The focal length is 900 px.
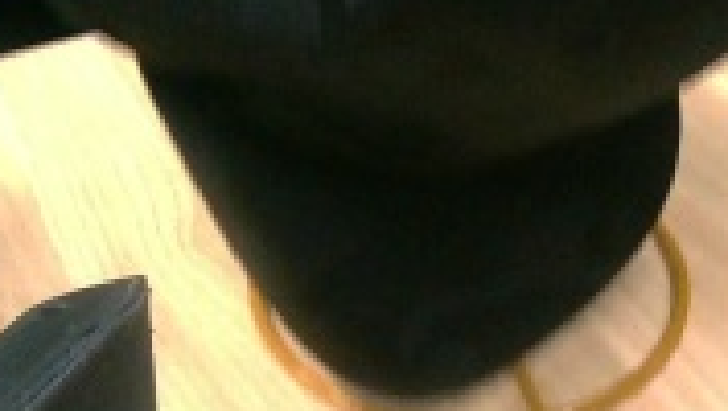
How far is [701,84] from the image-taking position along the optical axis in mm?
435

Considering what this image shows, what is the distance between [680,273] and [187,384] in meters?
0.181

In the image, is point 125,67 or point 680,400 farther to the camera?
point 125,67

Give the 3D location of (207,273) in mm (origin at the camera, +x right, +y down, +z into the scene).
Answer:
(-58, 26, 339)

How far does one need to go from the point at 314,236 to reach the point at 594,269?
104mm

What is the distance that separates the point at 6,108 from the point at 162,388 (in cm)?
21.1

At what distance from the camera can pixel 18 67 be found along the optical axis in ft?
1.552

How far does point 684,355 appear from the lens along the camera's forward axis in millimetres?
293

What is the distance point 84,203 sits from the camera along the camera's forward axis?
1.237 feet

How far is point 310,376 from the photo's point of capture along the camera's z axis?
0.962 feet

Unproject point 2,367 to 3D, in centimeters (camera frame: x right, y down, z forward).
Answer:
(-3.1, 1.4, 7.7)

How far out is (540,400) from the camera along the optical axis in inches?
10.97

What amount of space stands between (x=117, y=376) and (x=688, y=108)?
38.0 cm

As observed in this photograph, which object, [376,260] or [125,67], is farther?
[125,67]

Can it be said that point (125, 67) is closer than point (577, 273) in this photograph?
No

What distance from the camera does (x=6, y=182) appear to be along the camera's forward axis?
15.42 inches

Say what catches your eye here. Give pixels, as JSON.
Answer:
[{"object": "cap", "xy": [429, 26]}]

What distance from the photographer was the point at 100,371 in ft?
0.268
